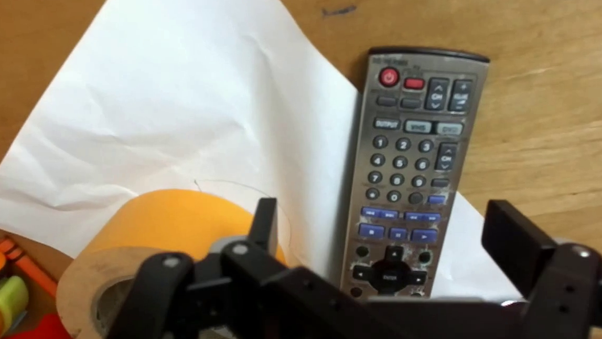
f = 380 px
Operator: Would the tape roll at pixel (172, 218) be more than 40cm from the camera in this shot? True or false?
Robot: False
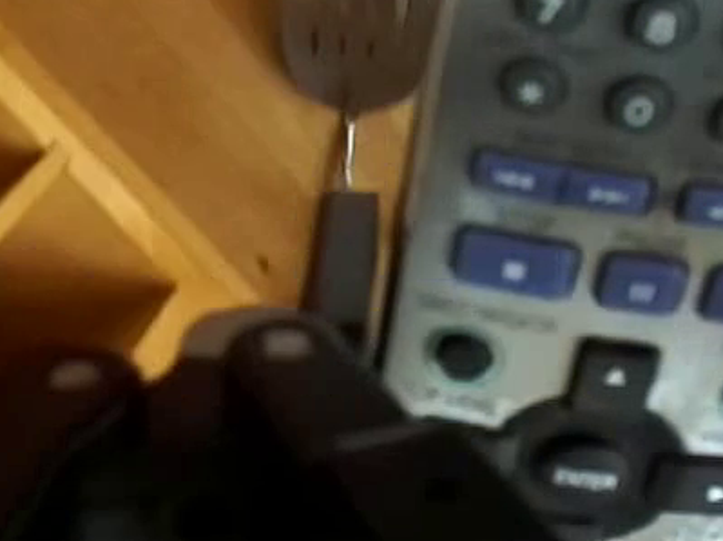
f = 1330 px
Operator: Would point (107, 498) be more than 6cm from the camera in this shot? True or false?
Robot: True
